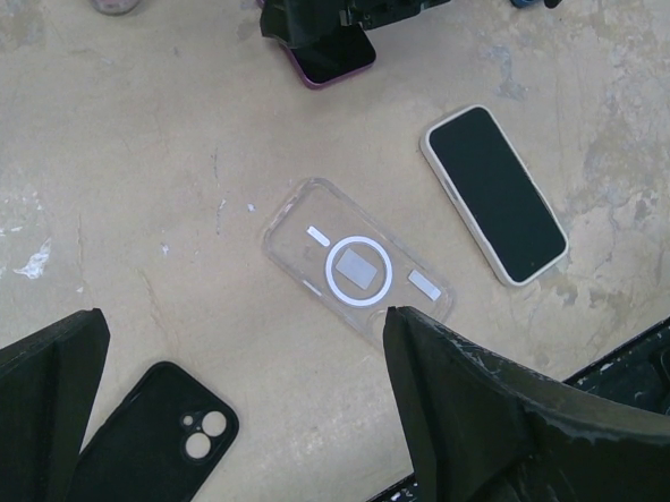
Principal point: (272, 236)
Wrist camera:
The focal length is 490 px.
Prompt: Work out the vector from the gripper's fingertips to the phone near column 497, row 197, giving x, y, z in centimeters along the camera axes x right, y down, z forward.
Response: [19.5, -5.7, 25.6]

